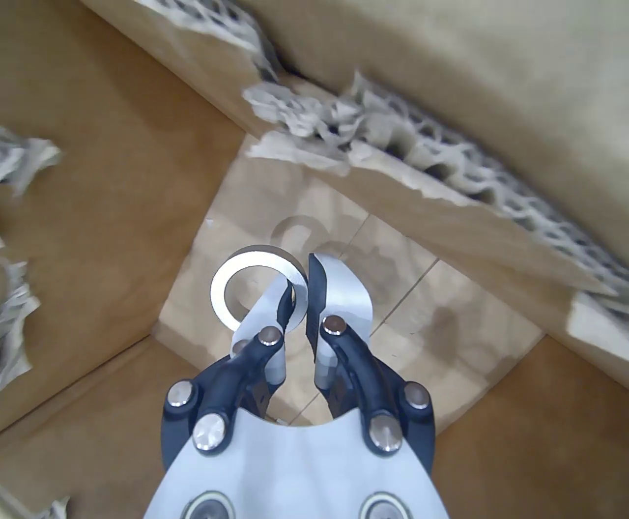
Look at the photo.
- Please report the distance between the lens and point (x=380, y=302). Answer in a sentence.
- The z-distance from the camera to point (x=380, y=302) is 199 mm.
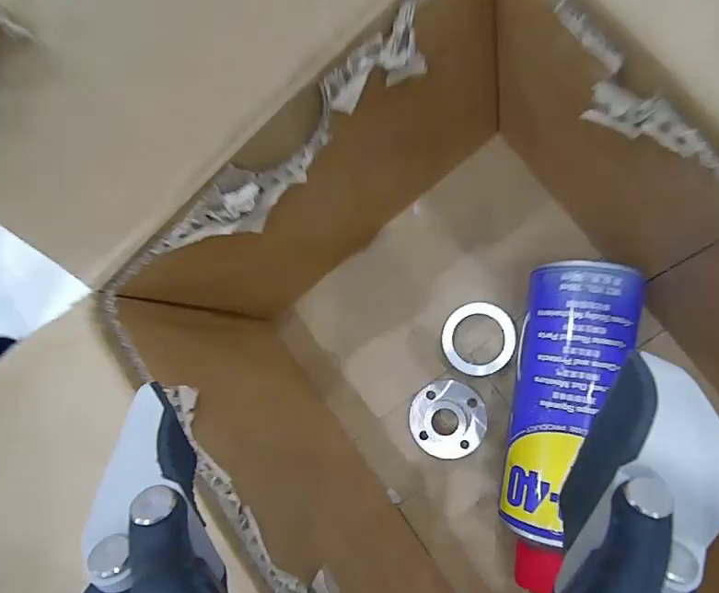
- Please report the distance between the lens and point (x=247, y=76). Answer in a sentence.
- The z-distance from the camera to point (x=247, y=76) is 180 mm.
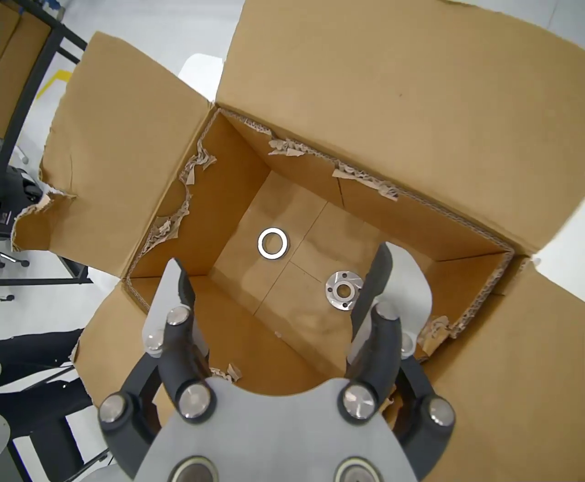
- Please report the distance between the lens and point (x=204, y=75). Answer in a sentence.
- The z-distance from the camera to point (x=204, y=75) is 481 mm.
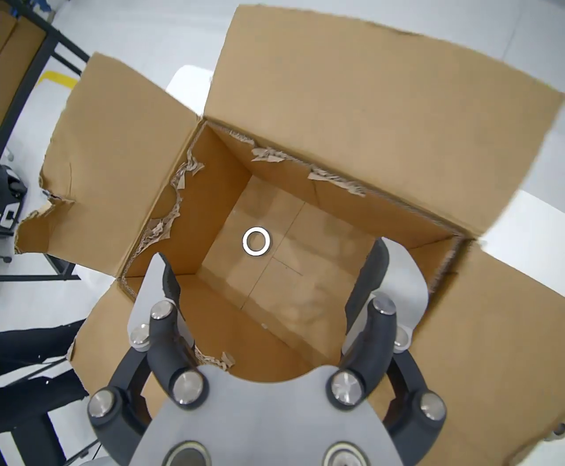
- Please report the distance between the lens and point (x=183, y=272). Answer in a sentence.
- The z-distance from the camera to point (x=183, y=272) is 374 mm.
